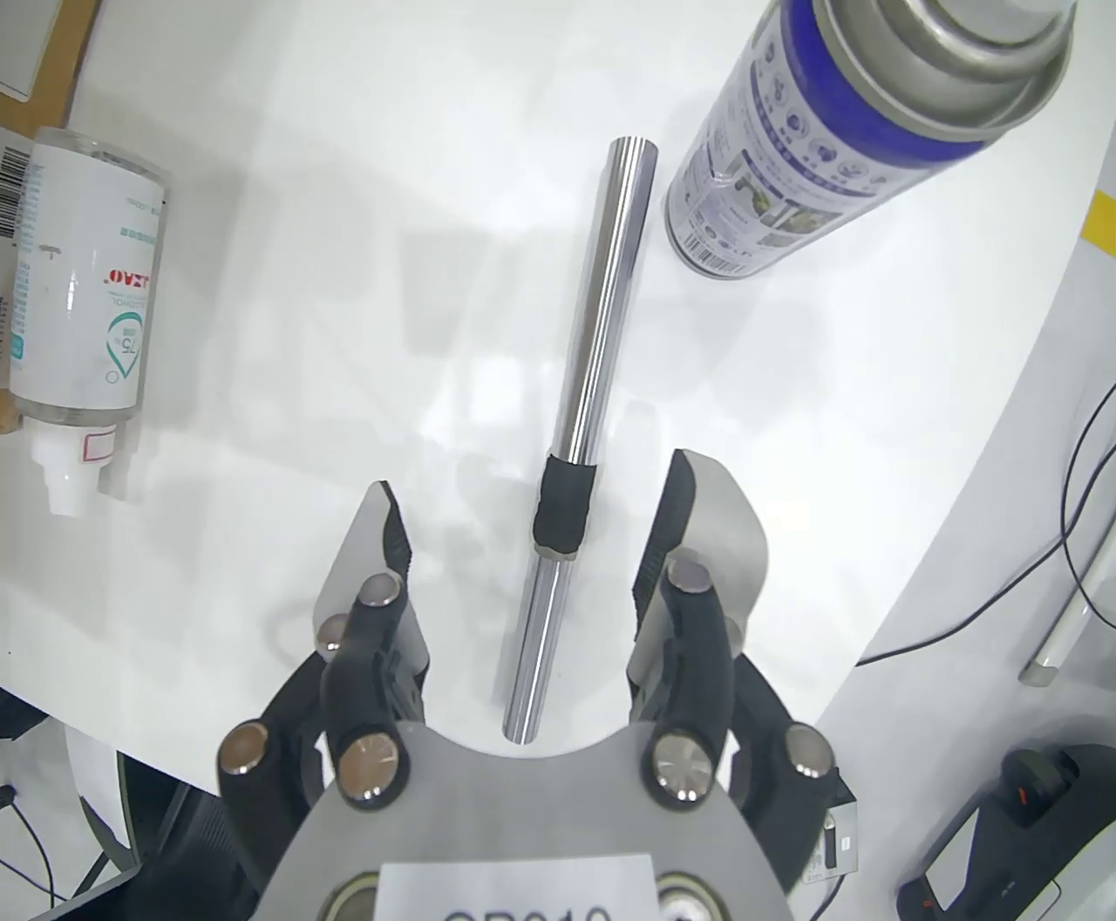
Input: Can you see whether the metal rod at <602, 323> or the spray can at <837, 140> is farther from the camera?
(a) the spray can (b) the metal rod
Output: b
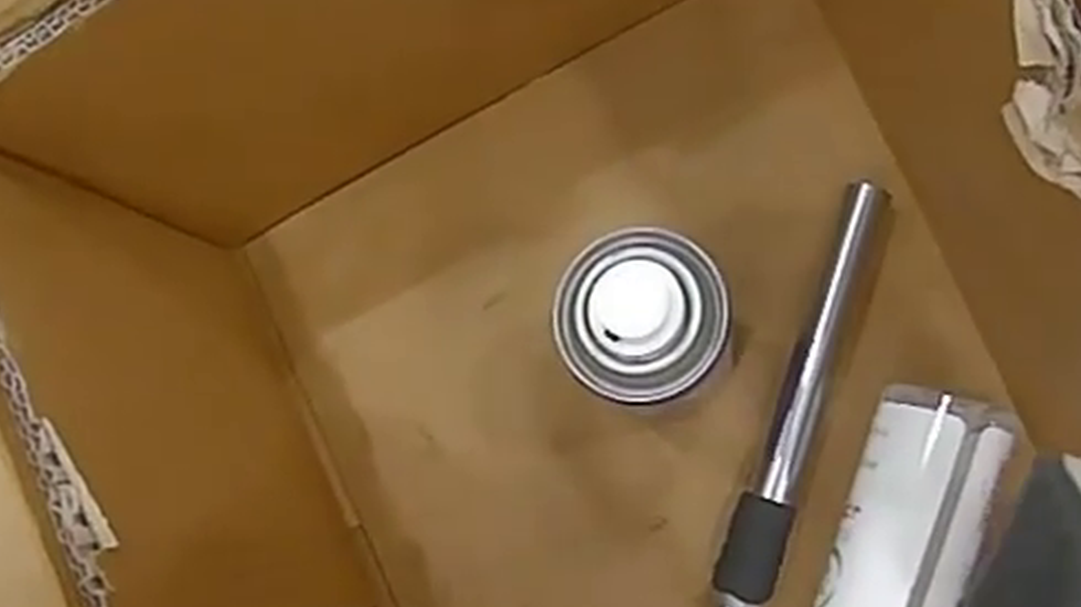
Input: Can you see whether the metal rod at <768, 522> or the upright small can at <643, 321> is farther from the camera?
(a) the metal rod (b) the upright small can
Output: a
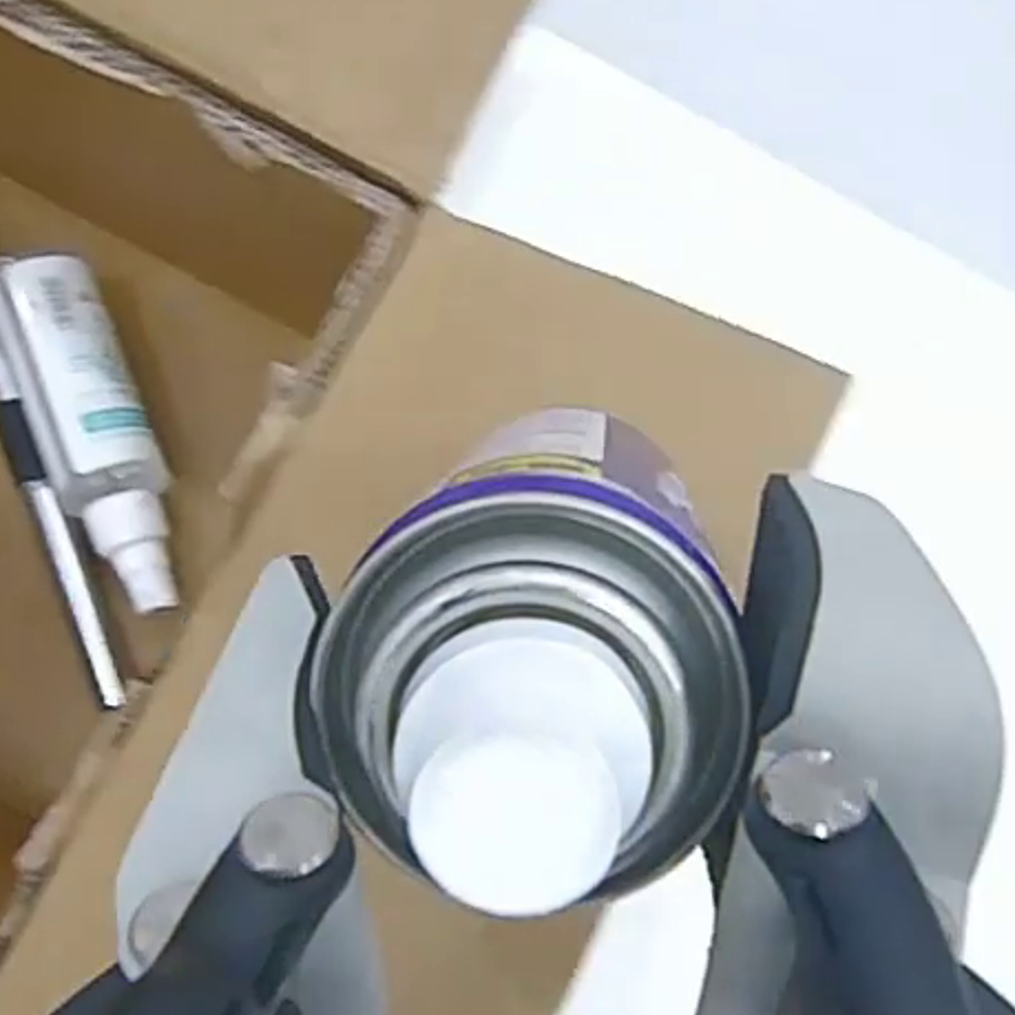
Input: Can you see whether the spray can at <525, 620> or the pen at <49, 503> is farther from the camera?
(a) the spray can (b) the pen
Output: b
